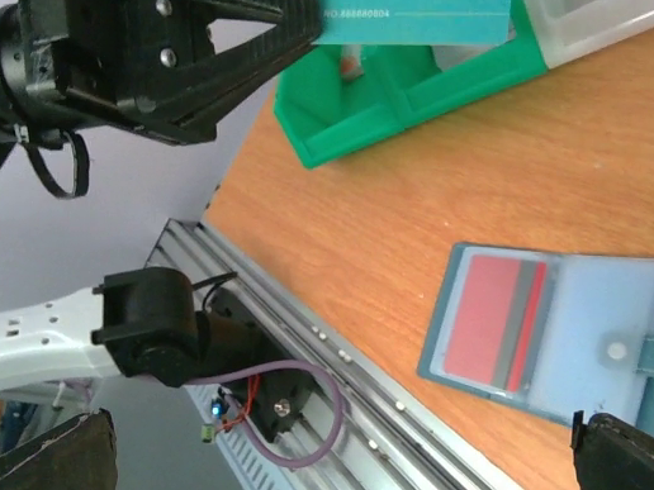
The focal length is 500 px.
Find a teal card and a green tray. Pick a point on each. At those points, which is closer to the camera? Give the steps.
Teal card: at (423, 4), depth: about 19.5 cm
Green tray: at (375, 109), depth: about 42.3 cm
Compare the depths: 19.5 < 42.3
Closer to the camera: teal card
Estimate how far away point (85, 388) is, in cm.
73.3
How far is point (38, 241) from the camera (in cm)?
64.7
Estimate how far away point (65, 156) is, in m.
0.62
